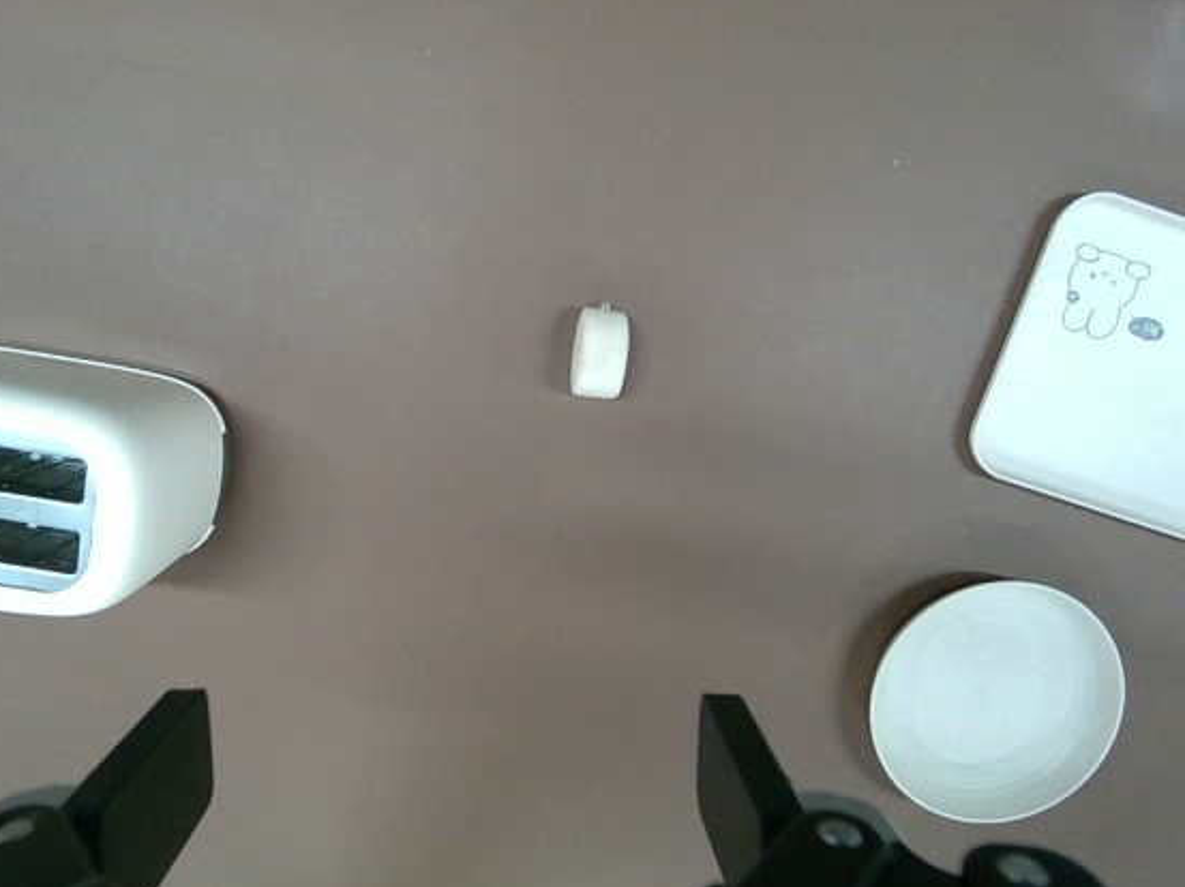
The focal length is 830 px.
Estimate the plate at (997, 693)'s real width, not how big it looks in the image. (Unit: millimetres) Just the number. 201
